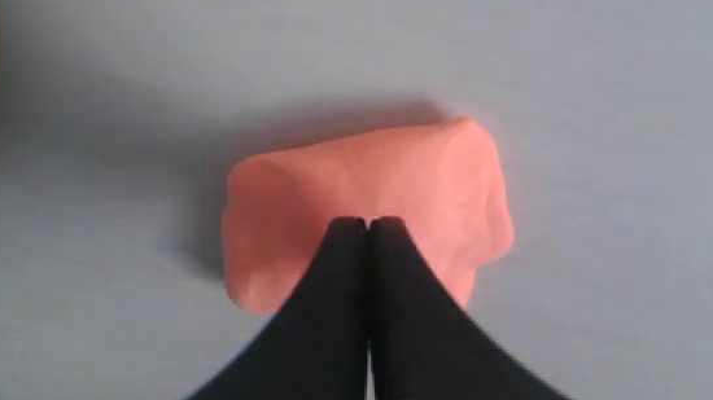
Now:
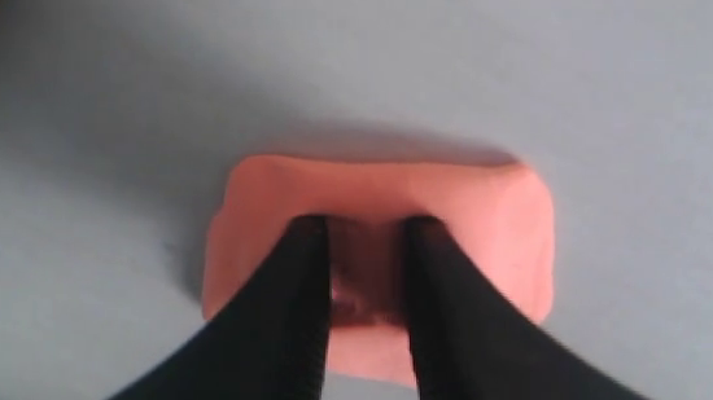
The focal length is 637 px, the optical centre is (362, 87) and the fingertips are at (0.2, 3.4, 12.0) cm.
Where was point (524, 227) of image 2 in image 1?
[469, 172]
